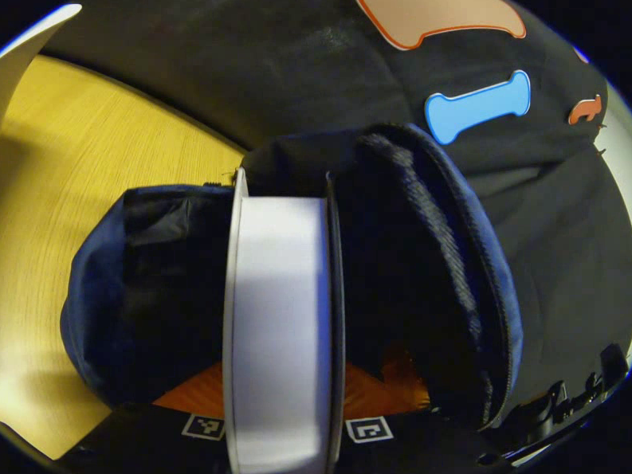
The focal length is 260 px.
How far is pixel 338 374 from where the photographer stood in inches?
2.51

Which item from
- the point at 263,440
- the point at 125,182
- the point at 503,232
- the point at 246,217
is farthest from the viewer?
the point at 503,232

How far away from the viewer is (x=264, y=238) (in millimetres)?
82

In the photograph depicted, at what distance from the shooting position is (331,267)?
0.079m

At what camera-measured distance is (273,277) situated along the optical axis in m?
0.076

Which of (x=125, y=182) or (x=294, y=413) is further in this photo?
(x=125, y=182)

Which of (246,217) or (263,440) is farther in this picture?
(246,217)

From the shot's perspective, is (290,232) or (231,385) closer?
(231,385)

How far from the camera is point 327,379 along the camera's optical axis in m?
0.063

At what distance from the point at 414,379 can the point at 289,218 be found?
0.084 meters

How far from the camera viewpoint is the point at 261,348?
66 millimetres

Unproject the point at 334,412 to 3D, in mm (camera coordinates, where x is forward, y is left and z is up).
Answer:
(58, -7, -58)

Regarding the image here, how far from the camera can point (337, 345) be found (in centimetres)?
6.8

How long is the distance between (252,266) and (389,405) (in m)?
0.072

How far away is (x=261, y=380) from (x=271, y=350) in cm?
1.1

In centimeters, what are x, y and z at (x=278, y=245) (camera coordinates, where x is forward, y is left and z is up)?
(8.1, 1.2, -0.3)

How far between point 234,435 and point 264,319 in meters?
0.044

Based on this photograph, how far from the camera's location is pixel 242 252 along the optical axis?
0.078 meters

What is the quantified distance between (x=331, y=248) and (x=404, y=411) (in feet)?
0.229

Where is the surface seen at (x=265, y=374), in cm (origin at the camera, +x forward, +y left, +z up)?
(6.2, 1.4, -4.5)

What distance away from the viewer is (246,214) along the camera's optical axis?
86 mm

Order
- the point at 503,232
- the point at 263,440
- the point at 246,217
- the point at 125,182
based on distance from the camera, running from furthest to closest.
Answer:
1. the point at 503,232
2. the point at 125,182
3. the point at 246,217
4. the point at 263,440

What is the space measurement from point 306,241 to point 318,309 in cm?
2.5
